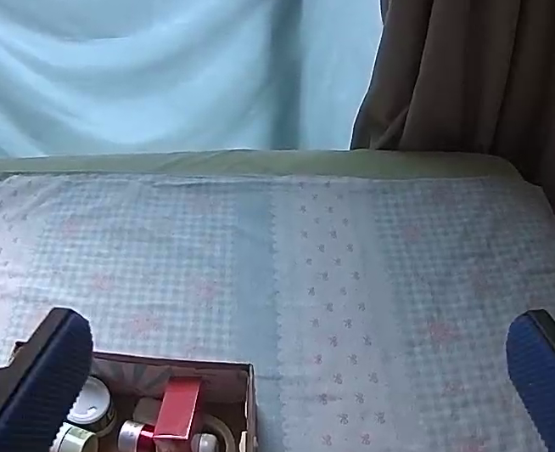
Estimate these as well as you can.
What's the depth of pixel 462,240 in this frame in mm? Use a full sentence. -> The camera sees pixel 462,240 at a depth of 840 mm.
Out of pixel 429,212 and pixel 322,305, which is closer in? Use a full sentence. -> In this photo, of pixel 429,212 and pixel 322,305, the one closer to the camera is pixel 322,305.
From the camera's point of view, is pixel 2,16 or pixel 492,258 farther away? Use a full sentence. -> As for pixel 492,258 and pixel 2,16, the farther away is pixel 2,16.
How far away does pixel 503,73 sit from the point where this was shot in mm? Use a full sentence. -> In this image, the depth of pixel 503,73 is roughly 926 mm.
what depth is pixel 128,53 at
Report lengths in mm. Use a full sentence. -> Pixel 128,53 is at a depth of 1107 mm.
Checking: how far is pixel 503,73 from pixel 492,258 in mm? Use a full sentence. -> Pixel 492,258 lies at a distance from pixel 503,73 of about 384 mm.
